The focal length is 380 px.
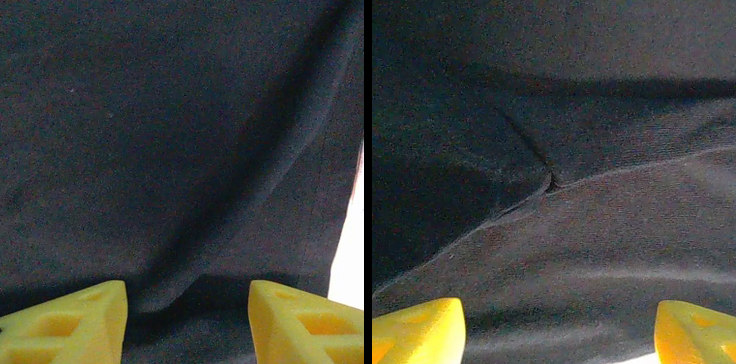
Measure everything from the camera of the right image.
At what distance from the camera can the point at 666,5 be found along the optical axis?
14.5cm

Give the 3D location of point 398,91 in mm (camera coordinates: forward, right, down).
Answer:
(102, -42, -25)

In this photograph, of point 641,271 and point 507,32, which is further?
point 641,271

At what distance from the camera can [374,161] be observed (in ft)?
0.343

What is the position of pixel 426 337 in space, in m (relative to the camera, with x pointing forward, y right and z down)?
(0.072, -0.024, 0.030)

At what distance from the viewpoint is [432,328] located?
75 millimetres

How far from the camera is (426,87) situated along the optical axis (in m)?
0.106

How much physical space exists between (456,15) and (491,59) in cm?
1.6

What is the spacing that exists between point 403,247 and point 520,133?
5.0 cm

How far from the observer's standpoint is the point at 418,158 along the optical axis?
110mm

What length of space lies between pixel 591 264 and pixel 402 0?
0.115 meters

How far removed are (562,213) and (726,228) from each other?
0.105 m

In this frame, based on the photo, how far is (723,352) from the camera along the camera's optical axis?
0.217ft

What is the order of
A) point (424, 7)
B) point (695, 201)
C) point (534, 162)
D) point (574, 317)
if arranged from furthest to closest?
1. point (695, 201)
2. point (574, 317)
3. point (534, 162)
4. point (424, 7)

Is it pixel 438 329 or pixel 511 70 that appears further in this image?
pixel 511 70

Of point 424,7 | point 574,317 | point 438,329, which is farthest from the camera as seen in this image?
point 574,317

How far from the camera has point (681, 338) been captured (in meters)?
0.076

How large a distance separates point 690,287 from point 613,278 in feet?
0.183

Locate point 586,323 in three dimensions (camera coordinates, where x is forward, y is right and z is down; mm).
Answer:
(162, 14, 61)

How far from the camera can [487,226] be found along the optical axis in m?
0.125

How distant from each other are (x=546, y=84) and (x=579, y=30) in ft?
0.073

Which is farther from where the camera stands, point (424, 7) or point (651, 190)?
point (651, 190)

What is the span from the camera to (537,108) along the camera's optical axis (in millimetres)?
128
